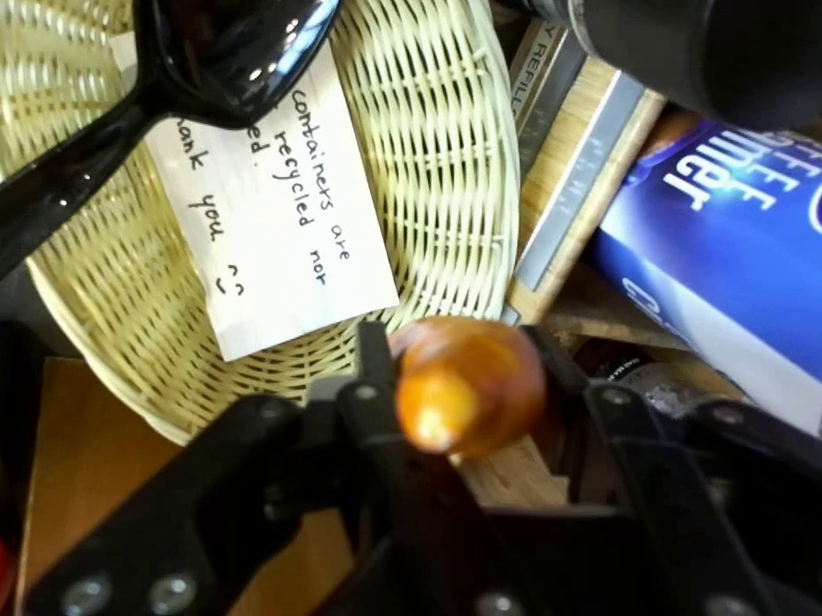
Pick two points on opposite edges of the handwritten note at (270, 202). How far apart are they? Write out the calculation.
Actual size ~ 8.0 cm
Endpoints: (182, 233), (364, 171)
Size in pixels = sqrt((364 - 182)**2 + (233 - 171)**2) = 192 px
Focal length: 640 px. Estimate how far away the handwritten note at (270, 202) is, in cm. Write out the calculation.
Depth = focal length * actual size / size in pixels = 640 * 8.0 / 192 = 26.7 cm
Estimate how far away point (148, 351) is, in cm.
25.8
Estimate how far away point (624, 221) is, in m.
0.226
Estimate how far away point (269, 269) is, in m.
0.274
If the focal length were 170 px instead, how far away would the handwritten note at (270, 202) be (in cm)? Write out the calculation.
Depth = focal length * actual size / size in pixels = 170 * 8.0 / 192 = 7.1 cm
